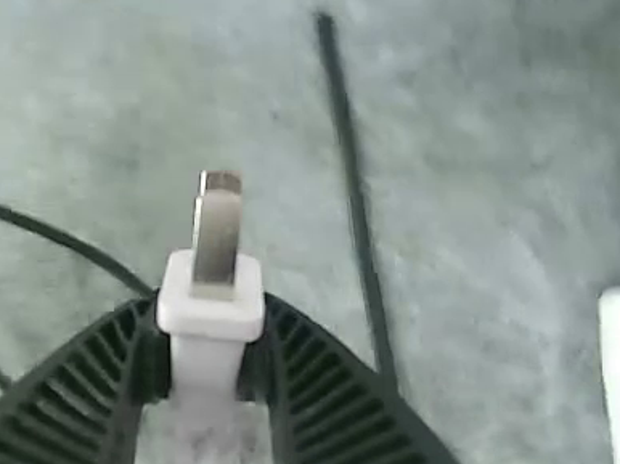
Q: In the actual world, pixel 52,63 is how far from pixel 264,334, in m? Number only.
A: 0.182
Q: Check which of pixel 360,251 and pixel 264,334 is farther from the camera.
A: pixel 360,251
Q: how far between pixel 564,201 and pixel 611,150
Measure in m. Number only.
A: 0.018
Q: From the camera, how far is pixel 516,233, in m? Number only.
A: 0.210
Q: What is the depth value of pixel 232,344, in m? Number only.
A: 0.120
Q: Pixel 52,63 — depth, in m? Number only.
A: 0.261
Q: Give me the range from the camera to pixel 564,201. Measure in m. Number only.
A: 0.206
